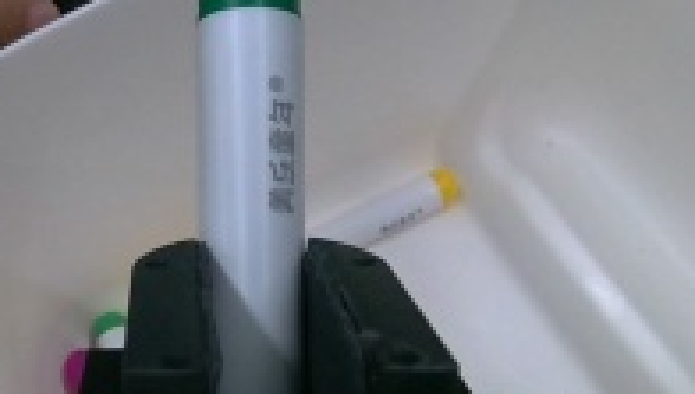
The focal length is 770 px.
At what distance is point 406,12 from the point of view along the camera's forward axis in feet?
0.86

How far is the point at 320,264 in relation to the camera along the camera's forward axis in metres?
0.10

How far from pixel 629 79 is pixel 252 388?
8.81 inches

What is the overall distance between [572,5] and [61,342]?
211 mm

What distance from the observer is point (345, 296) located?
8.8 cm

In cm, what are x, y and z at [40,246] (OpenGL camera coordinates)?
(-10.2, -1.6, -24.4)

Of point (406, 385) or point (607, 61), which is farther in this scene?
point (607, 61)

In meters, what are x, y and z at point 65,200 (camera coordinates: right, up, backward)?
(-0.090, -0.001, -0.237)

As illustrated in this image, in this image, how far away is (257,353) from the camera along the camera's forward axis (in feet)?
0.31

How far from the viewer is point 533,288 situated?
30.2 centimetres

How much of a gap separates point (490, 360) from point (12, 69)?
0.19m

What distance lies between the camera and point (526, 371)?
0.943 ft

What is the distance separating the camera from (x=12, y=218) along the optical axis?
8.89 inches

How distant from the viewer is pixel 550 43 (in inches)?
11.44

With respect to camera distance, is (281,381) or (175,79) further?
(175,79)

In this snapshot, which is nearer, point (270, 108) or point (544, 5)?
point (270, 108)

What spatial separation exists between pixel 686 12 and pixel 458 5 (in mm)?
65

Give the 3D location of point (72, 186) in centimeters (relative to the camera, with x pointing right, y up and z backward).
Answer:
(-8.7, 0.4, -23.4)

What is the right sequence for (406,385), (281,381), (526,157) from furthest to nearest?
1. (526,157)
2. (281,381)
3. (406,385)

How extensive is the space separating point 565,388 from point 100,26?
198mm

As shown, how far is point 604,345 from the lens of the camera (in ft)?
0.96

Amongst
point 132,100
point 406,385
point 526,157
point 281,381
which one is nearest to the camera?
point 406,385

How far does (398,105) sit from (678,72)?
0.09 m
